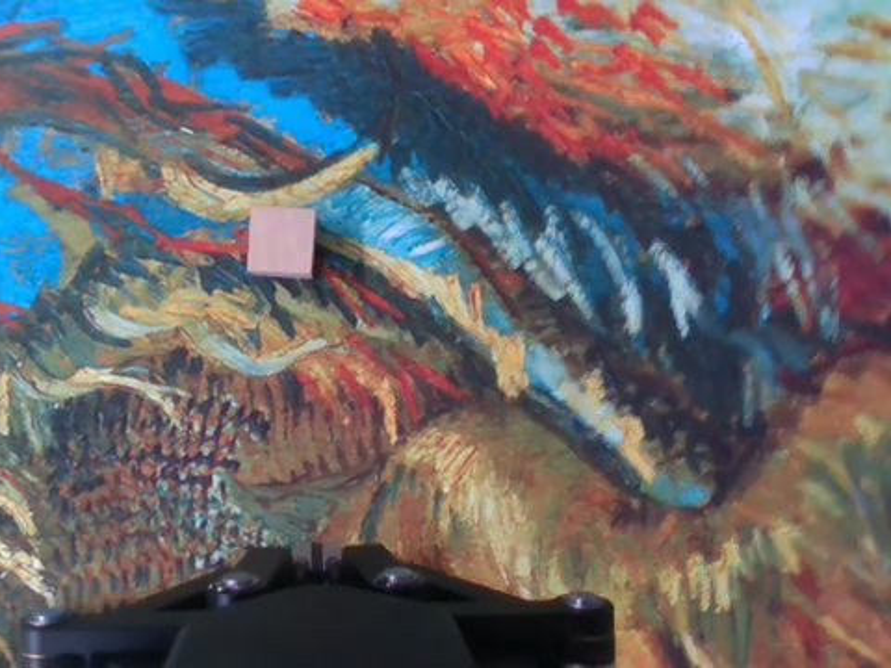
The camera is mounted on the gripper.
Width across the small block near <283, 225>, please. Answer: Approx. 0.029 meters
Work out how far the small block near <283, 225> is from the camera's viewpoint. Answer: Approx. 0.377 meters
